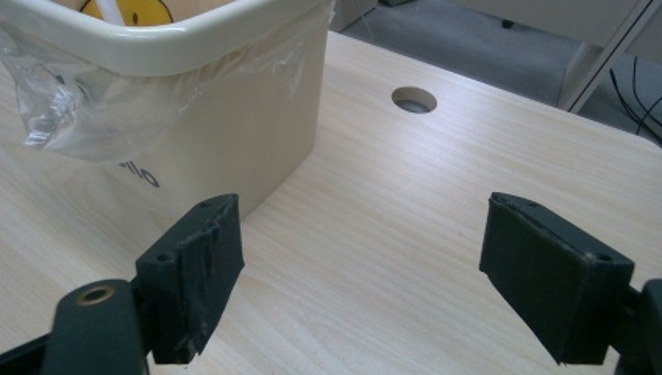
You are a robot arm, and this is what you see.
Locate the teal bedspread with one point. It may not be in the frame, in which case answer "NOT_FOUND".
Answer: NOT_FOUND
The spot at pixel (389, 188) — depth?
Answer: 28.3 cm
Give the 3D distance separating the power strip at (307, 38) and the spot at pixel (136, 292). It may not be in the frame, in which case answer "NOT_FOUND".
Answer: NOT_FOUND
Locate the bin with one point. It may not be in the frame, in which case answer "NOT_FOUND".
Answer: (195, 117)
